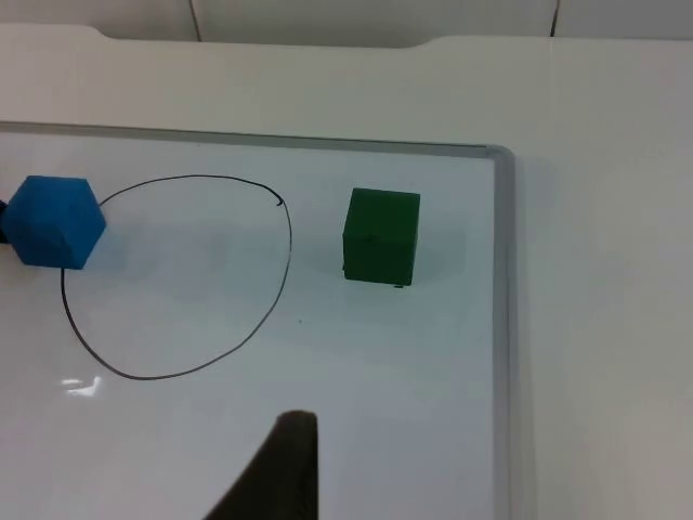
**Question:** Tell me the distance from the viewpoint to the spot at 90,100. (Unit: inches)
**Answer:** The spot at 90,100 is at a depth of 26.2 in.

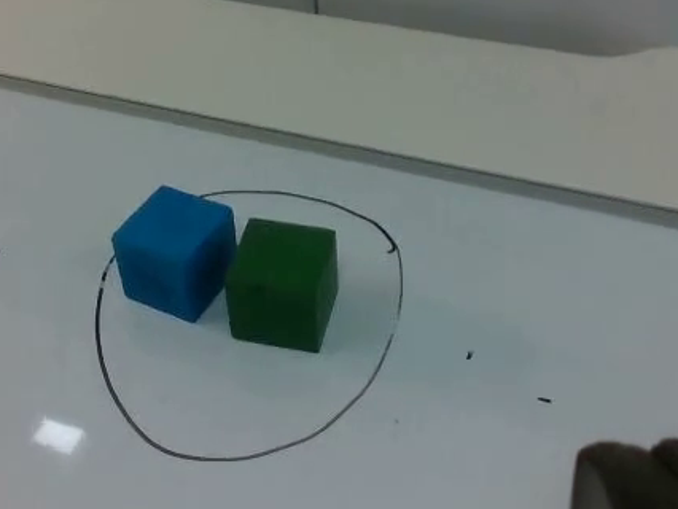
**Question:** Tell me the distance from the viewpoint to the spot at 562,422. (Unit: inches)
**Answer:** The spot at 562,422 is at a depth of 19.3 in.

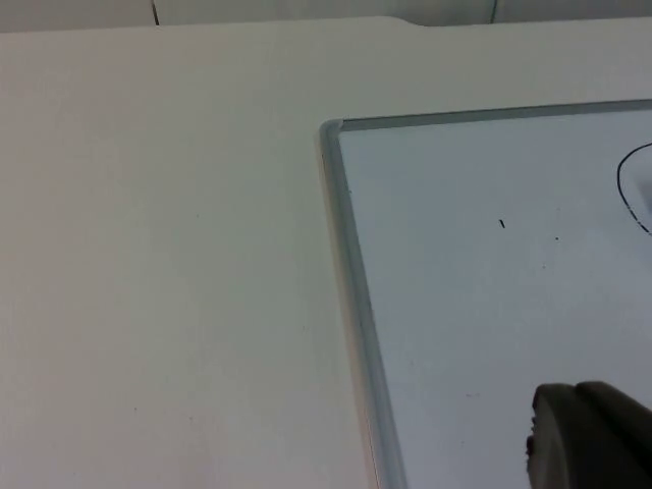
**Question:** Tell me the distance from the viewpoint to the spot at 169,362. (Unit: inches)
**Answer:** The spot at 169,362 is at a depth of 16.8 in.

